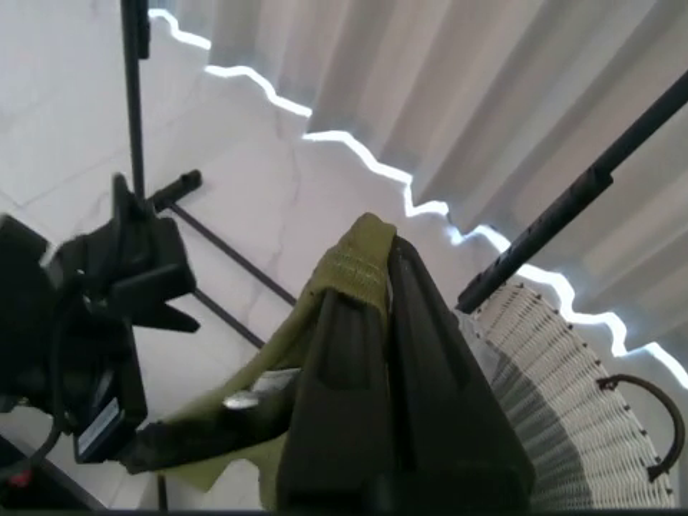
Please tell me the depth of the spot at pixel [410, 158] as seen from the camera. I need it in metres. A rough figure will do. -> 1.4
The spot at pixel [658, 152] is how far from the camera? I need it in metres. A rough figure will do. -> 1.1
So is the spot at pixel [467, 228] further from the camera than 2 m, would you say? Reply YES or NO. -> NO
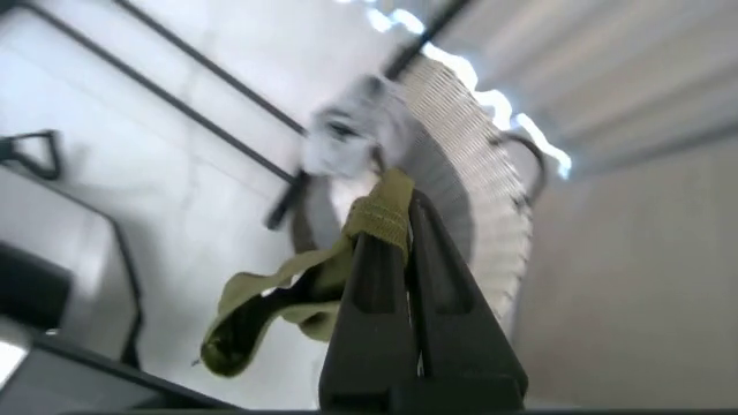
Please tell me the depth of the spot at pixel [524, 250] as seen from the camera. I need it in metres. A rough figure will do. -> 0.7
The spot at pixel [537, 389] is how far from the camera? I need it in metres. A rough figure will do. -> 1.1
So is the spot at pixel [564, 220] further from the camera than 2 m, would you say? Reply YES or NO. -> NO
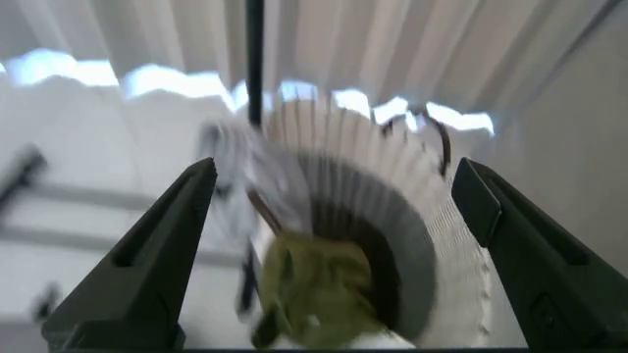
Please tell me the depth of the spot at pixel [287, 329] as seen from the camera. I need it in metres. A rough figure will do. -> 0.4
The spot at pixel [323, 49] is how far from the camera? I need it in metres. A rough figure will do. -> 1.2
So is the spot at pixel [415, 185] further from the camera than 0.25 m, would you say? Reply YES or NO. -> YES
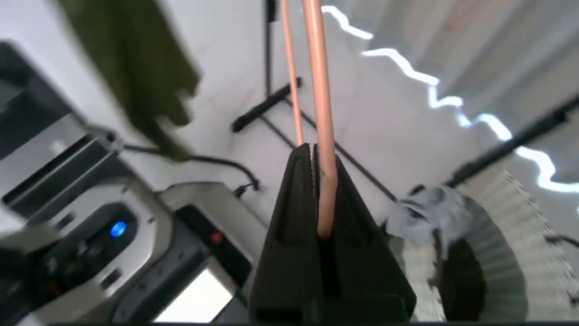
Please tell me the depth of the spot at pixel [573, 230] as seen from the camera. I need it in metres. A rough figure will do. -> 1.2
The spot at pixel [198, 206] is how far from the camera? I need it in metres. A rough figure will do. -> 0.8
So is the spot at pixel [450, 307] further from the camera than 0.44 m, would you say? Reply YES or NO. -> YES
